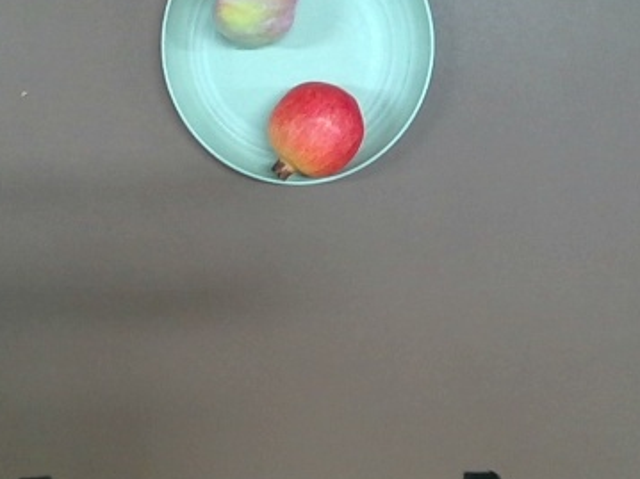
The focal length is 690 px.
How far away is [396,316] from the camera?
0.64m

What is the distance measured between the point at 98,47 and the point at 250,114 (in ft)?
0.47

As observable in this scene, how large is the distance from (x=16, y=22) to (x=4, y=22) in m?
0.01

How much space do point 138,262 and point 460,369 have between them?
1.043ft

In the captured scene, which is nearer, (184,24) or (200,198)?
(184,24)

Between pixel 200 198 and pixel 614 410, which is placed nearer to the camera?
pixel 200 198

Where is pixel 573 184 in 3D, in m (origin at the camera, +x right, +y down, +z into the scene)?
(0.224, -0.049, 0.615)

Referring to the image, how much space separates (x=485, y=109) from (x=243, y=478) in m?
0.42

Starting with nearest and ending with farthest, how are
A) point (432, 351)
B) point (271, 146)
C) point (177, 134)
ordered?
point (271, 146), point (177, 134), point (432, 351)

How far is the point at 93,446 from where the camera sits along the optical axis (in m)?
0.67

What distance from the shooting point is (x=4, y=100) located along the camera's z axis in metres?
0.60

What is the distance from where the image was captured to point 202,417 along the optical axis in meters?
0.67

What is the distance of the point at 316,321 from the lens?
644mm

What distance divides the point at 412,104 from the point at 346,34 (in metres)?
0.08

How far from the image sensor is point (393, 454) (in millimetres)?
677

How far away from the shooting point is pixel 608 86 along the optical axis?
0.60 m

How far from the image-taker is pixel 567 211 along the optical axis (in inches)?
24.44

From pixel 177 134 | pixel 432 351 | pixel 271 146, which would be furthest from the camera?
pixel 432 351

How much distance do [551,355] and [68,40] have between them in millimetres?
521

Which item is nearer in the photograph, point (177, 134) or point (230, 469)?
point (177, 134)

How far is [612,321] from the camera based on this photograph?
645 mm

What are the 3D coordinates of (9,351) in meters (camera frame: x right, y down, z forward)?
(-0.296, 0.107, 0.650)

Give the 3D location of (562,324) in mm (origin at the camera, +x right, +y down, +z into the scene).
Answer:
(225, 80, 646)
